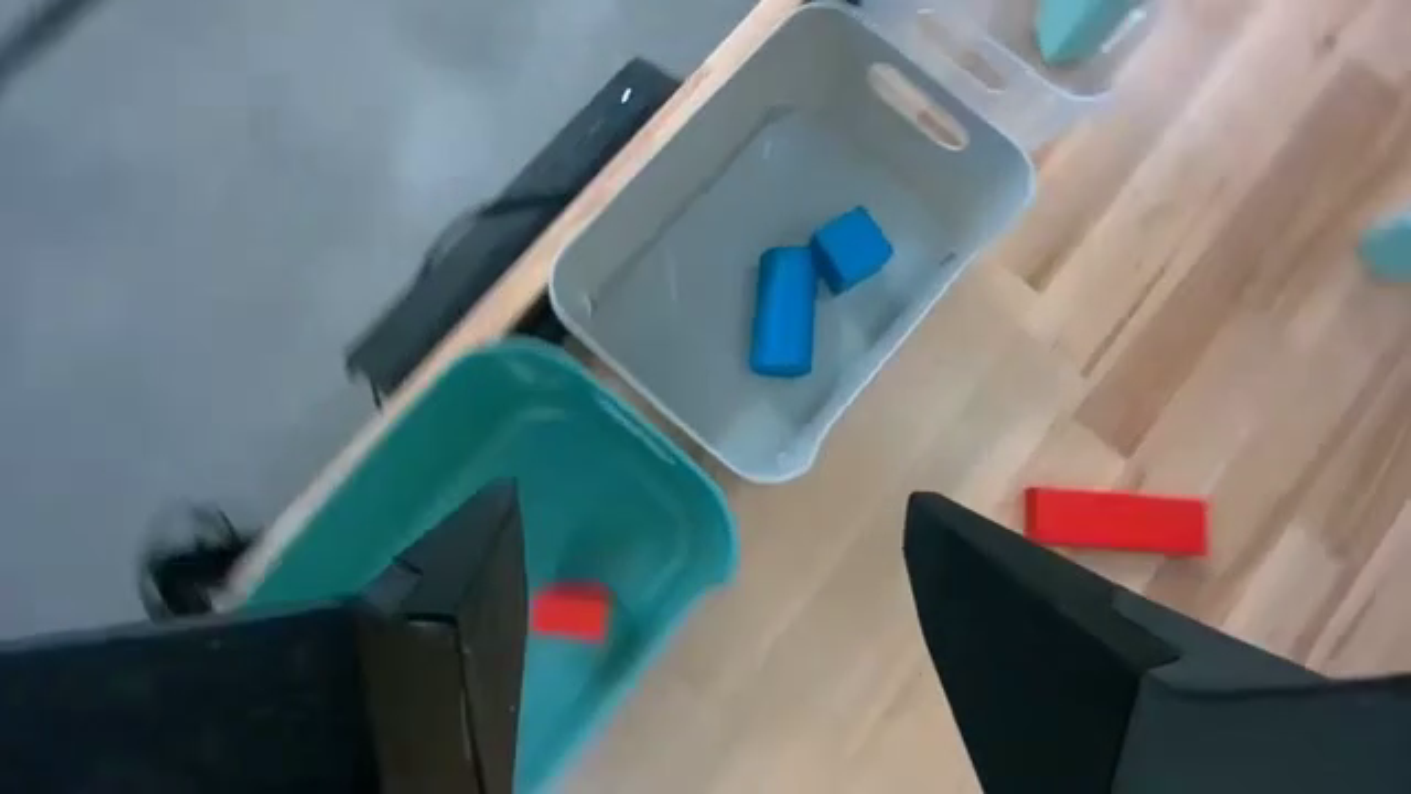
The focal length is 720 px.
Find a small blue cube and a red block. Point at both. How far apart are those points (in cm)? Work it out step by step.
Small blue cube: pixel (849, 243), depth ≈ 35.4 cm
Red block: pixel (1090, 519), depth ≈ 35.8 cm
Gap in the image plane ≈ 18.4 cm
Depth gap = 35.8 - 35.4 = 0.4 cm
Straight-line distance = √(gap in the image plane² + depth gap²) = √(18.4² + 0.4²) = 18.4 cm
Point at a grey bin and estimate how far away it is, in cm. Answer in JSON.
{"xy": [821, 135], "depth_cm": 39.2}
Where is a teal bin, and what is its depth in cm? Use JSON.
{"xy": [629, 528], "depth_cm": 35.8}
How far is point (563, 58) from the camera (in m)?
1.316
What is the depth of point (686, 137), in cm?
32.6
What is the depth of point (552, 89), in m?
1.307
